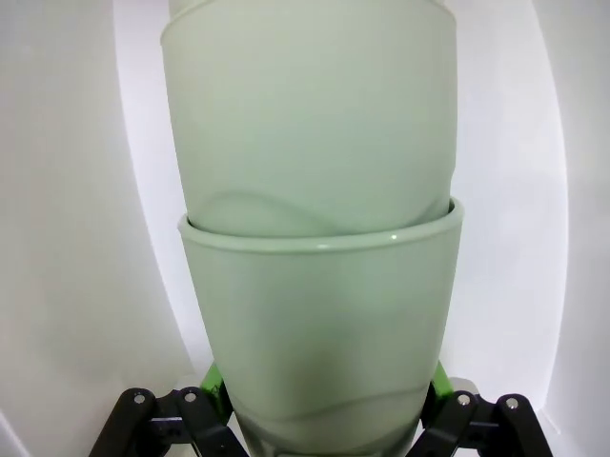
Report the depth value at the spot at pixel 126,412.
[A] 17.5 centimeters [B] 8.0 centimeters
[B]
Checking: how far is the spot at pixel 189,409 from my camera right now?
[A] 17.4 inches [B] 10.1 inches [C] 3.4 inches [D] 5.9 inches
[C]
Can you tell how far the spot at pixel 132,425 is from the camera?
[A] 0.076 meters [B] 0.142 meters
[A]
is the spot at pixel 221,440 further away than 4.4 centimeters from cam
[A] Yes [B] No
[A]
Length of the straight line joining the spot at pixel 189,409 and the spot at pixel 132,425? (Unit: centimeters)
1.7 centimeters
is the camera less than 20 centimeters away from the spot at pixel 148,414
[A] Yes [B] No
[A]
